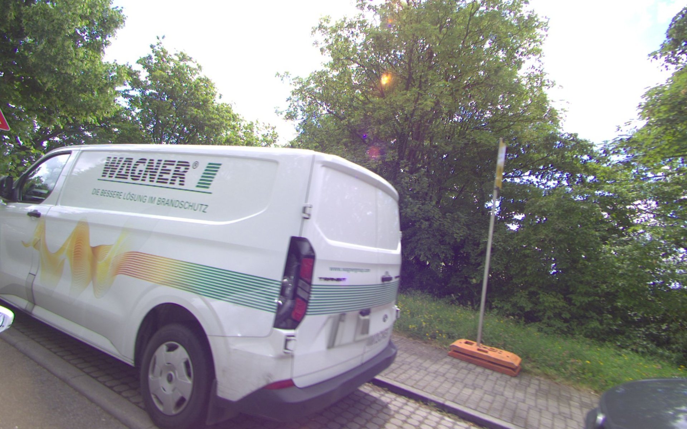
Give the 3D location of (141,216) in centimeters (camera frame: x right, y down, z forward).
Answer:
(-157, -6, 271)

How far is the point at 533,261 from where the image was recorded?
27.5 feet

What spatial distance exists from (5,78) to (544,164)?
15.6m

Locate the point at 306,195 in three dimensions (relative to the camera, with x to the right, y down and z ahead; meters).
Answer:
(-0.24, -0.17, 2.15)

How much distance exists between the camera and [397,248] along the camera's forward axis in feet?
10.8

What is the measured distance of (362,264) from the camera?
2481 mm

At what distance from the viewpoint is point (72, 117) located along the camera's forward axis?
7871 millimetres

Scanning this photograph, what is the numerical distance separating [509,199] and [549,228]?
244cm

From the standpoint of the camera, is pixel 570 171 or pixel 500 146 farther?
pixel 570 171

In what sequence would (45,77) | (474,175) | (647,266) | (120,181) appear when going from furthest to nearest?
(474,175) > (647,266) > (45,77) > (120,181)

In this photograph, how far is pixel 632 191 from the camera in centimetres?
1087

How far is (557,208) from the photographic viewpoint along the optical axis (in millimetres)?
8341

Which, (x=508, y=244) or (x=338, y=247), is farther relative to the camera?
(x=508, y=244)

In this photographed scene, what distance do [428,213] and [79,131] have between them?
25.5 m

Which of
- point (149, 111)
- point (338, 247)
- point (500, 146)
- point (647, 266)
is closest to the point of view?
point (338, 247)

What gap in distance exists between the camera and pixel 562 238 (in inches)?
312

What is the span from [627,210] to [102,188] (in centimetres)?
1383

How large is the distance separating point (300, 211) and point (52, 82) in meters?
7.86

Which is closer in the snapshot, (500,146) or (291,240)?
(291,240)

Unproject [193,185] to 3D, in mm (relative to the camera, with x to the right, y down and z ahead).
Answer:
(-1117, -276, 2598)

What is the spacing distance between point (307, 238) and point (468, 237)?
8.88 m

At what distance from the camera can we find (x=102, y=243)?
280 cm

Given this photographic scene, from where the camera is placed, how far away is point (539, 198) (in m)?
9.01
